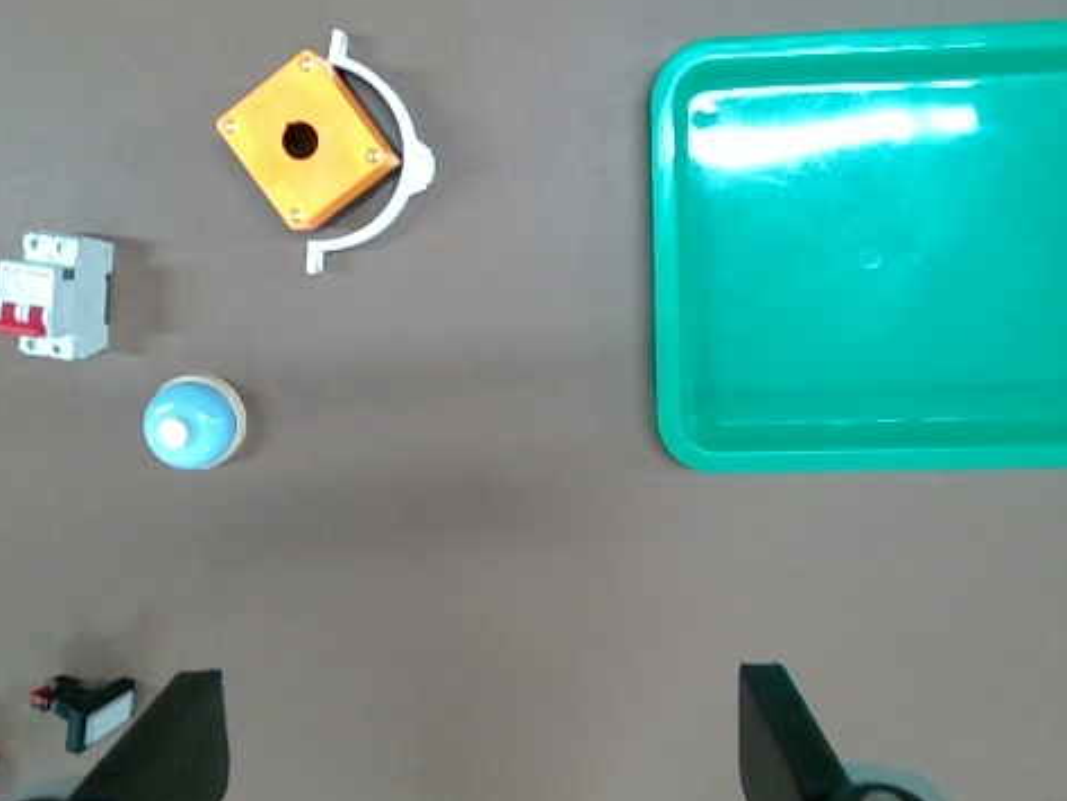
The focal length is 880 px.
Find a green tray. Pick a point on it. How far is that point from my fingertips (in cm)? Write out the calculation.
Where the fingertips would meet: pixel (482, 682), depth ≈ 16.4 cm
Green tray: pixel (937, 242), depth ≈ 54.3 cm
Forward = object depth - fingertip depth = 54.3 - 16.4 = 37.9 cm
Right of the fingertips ≈ 25.9 cm
Down from the fingertips ≈ -13.6 cm
Distance = √(forward² + right² + down²) = √(37.9² + 25.9² + (-13.6)²) = 47.9 cm
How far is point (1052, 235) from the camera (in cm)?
53.6
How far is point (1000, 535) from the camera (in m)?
0.569
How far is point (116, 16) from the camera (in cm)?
56.3
